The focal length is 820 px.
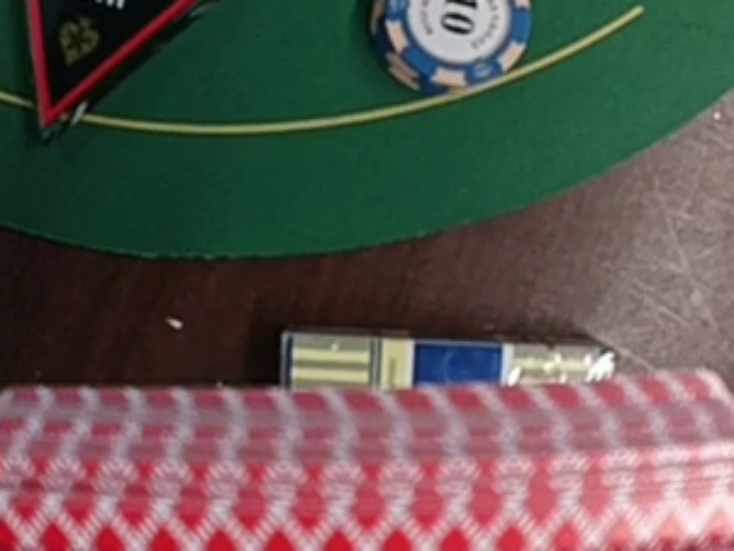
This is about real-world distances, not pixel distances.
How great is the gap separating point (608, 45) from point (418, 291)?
0.09 meters

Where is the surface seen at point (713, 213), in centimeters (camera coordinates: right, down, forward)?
(10.6, -1.9, 23.6)

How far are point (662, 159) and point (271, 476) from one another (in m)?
0.21

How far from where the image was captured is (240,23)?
223mm

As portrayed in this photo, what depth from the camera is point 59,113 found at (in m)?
0.21

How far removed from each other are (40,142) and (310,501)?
20.1 centimetres

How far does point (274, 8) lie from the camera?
223 mm

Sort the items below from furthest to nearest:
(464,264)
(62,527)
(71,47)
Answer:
(464,264) > (71,47) > (62,527)

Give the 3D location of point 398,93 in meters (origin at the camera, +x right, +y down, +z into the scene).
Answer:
(0.009, -0.051, 0.227)

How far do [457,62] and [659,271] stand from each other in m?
0.09

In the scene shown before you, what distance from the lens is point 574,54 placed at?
0.749ft

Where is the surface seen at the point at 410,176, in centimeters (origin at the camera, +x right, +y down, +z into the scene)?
(1.2, -2.8, 22.9)

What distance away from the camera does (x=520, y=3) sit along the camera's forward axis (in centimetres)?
21.3

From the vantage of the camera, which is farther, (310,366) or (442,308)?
(442,308)

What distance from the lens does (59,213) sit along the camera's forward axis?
0.737 feet

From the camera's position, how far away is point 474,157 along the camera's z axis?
22.9cm

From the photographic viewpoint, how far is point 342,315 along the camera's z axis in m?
0.23

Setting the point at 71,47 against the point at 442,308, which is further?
the point at 442,308

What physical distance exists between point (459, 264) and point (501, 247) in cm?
1.3

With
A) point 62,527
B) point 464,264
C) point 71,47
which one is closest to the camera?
point 62,527

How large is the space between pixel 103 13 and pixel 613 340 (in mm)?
175

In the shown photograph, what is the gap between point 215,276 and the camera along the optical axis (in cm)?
23.0
